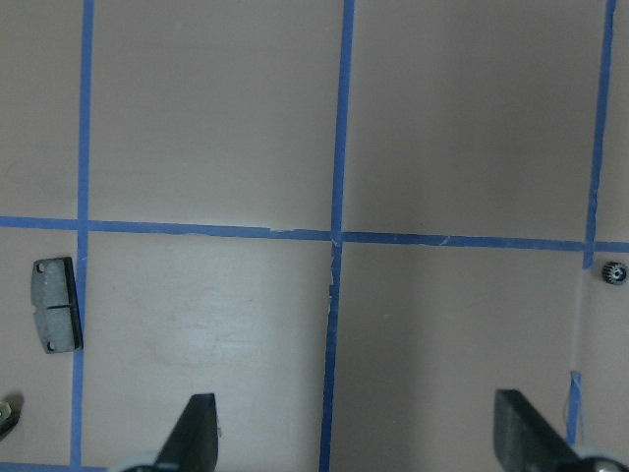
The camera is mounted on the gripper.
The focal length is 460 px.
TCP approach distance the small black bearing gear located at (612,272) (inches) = 11
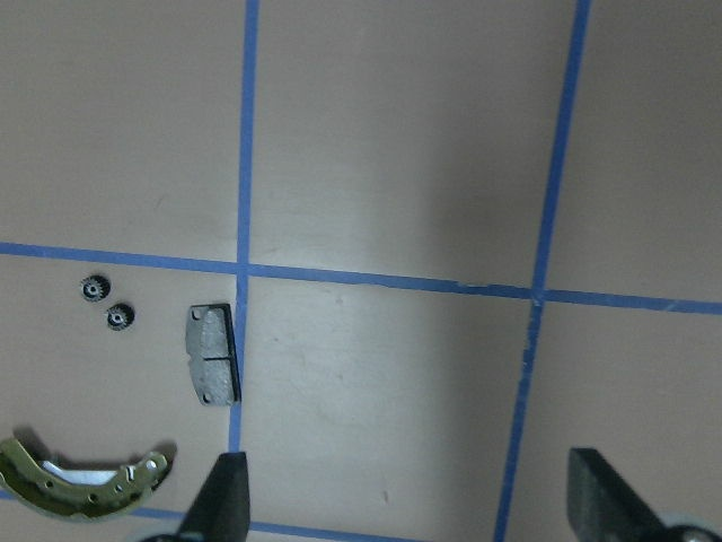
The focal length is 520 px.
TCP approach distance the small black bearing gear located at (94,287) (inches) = 11
